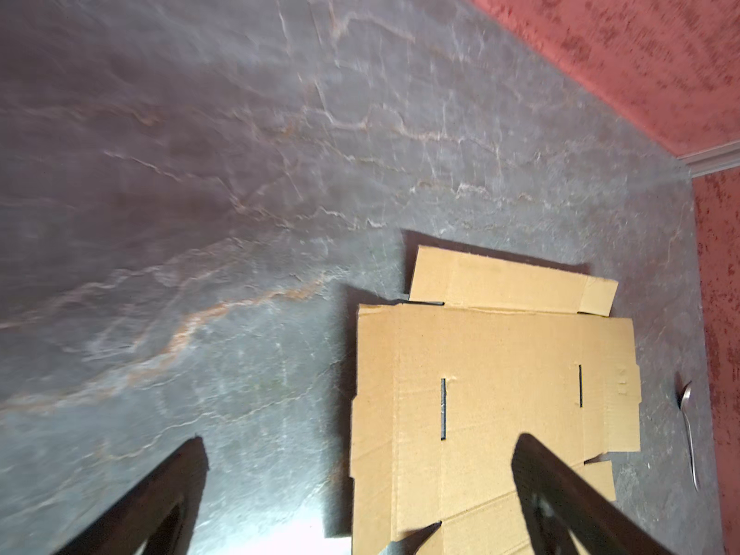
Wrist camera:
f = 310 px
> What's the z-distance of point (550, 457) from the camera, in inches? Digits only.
3.3
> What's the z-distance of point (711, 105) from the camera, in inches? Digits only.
18.6
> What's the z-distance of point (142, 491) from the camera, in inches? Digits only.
2.8
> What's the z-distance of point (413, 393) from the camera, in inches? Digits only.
8.4
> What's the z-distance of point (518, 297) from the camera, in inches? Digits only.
11.0
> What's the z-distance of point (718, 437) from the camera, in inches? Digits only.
23.3
